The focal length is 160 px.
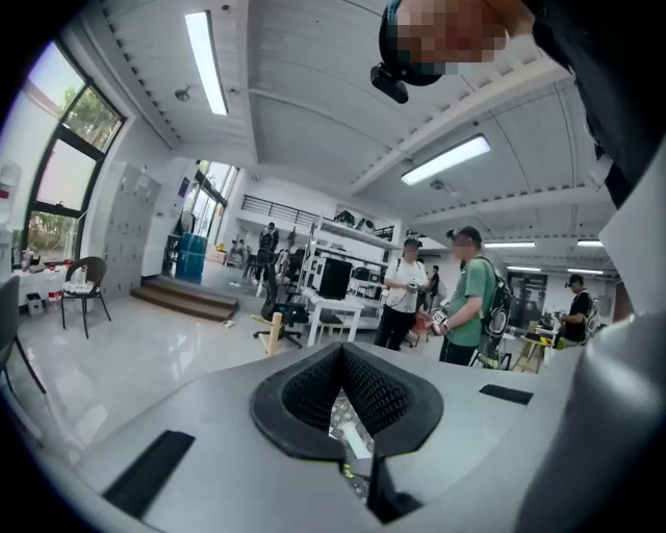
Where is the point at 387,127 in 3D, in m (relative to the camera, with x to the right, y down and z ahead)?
(0.603, -1.641, 1.450)

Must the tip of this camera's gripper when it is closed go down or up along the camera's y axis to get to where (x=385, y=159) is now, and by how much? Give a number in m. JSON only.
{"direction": "up", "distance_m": 1.575}

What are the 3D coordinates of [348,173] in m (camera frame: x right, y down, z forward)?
(0.210, -1.694, 2.613)

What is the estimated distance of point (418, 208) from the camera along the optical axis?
3.213 meters

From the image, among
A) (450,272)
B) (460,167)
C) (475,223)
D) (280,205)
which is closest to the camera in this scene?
(460,167)

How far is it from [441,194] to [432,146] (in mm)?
1178

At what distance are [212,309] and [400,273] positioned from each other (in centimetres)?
264.9

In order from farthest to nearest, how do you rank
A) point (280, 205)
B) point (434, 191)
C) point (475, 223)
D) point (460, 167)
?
point (280, 205) → point (475, 223) → point (434, 191) → point (460, 167)

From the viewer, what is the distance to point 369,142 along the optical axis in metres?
1.765

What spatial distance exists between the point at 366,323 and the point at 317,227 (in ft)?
6.684

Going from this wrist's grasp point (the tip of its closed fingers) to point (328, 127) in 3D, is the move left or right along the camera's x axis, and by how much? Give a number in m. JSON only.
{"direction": "left", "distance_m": 0.114}

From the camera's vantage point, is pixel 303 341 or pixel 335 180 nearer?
pixel 303 341

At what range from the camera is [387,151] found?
6.101 ft

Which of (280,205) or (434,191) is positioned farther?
(280,205)

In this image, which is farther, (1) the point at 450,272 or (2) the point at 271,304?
(1) the point at 450,272

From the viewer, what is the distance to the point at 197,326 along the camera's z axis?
1.538 m

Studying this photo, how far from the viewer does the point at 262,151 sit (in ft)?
7.434

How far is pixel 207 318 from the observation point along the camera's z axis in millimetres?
1790

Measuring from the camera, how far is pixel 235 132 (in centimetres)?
178.2

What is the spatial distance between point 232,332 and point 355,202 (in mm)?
3238

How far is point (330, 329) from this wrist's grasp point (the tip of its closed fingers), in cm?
252.9

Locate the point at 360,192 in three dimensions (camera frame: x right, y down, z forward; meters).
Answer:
(0.513, -1.588, 3.154)

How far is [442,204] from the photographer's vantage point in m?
2.727

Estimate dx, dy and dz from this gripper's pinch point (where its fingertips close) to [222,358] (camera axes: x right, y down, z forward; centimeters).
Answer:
(-114.1, 86.5, 111.3)

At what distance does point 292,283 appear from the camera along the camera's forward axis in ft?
12.801

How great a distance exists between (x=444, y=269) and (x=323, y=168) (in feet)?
16.950

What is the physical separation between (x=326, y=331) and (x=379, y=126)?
3.051 metres
